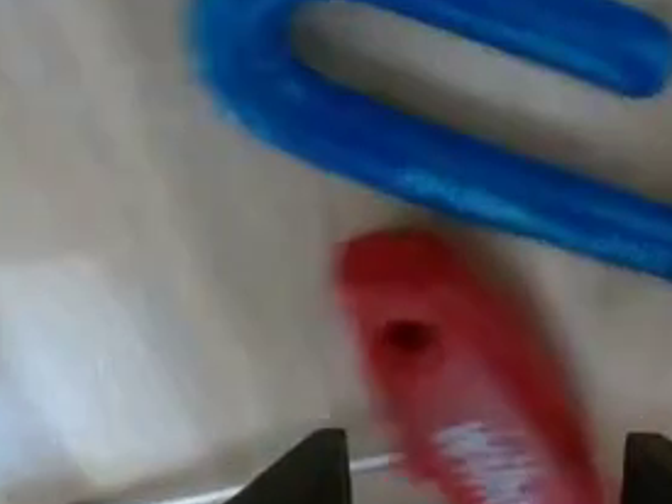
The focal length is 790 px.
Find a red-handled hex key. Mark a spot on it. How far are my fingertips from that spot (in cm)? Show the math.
Where the fingertips would meet: pixel (492, 474), depth ≈ 10.9 cm
Red-handled hex key: pixel (467, 419), depth ≈ 11.3 cm
Ahead = object depth - fingertip depth = 11.3 - 10.9 = 0.4 cm
Right of the fingertips ≈ -0.3 cm
Down from the fingertips ≈ -0.7 cm
Total distance = √(ahead² + right² + down²) = √(0.4² + (-0.3)² + (-0.7)²) = 0.9 cm
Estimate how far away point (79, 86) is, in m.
0.090
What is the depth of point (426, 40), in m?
0.086
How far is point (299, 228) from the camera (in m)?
0.105
